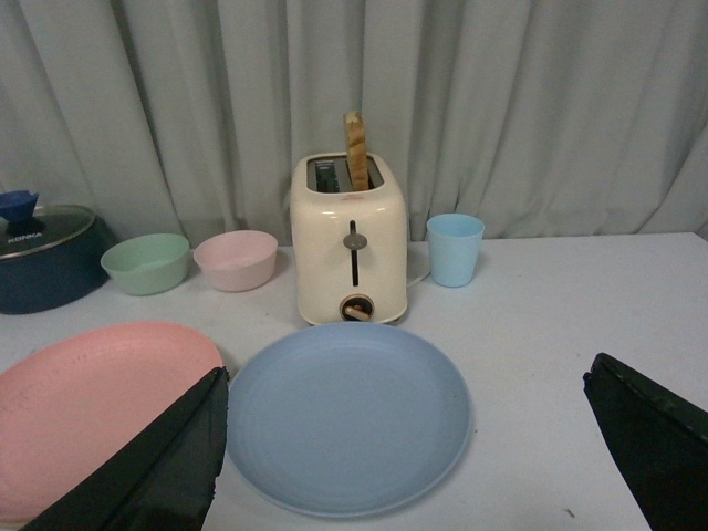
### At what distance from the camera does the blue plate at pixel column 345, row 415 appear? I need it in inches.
16.5 inches

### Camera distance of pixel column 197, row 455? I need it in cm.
8.8 centimetres

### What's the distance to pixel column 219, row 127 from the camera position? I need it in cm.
60.9 centimetres

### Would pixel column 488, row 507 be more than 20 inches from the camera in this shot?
no

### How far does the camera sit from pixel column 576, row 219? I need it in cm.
71.9 centimetres

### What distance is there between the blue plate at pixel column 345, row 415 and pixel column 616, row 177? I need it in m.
0.560 metres

